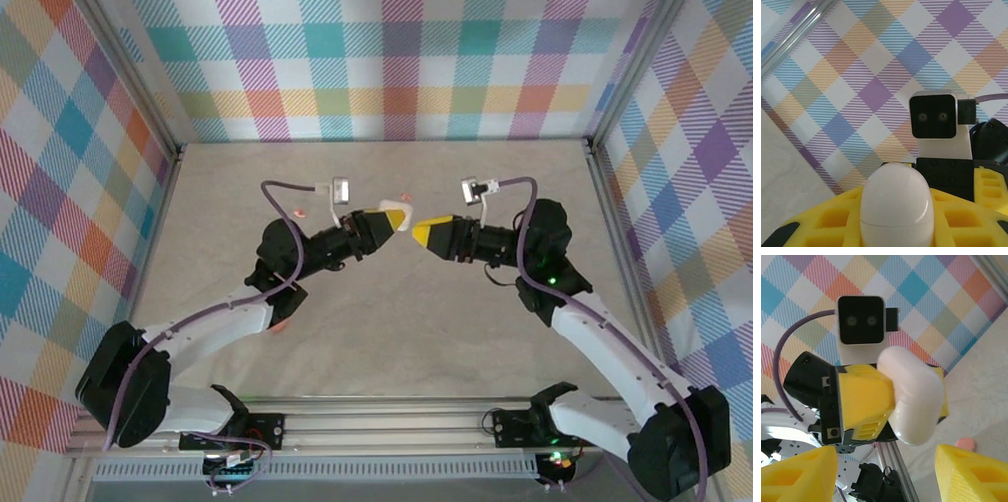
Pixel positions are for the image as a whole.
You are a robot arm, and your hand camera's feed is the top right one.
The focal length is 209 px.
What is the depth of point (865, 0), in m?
0.69
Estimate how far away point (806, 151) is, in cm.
73.5
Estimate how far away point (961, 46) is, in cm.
65.4
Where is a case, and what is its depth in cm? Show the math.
Location: (896, 204)
Endpoints: (861, 204), (932, 204)
Size in the image = 932 - 861 = 71 px
Actual size ≈ 2.2 cm
Depth = focal length · actual size / size in the image = 209 · 2.2 / 71 = 6.5 cm
